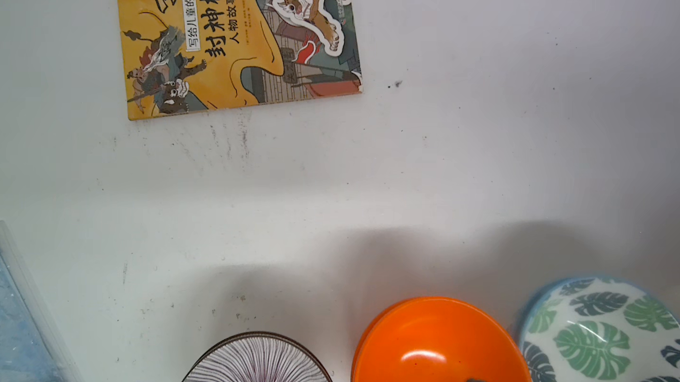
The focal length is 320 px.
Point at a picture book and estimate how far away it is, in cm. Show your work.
Position in the image: (237, 9)
Edges: (120, 29), (350, 1)
Size in the image = √((350 − 120)² + (29 − 1)²) = 232 px
Real size ≈ 22.9 cm
Depth = focal length × real size ÷ size in the image = 320 × 22.9 ÷ 232 = 31.6 cm
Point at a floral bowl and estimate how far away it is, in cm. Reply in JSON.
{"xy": [612, 357], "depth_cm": 24.8}
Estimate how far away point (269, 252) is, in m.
0.291
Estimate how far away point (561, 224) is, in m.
0.297
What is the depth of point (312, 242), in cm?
29.2
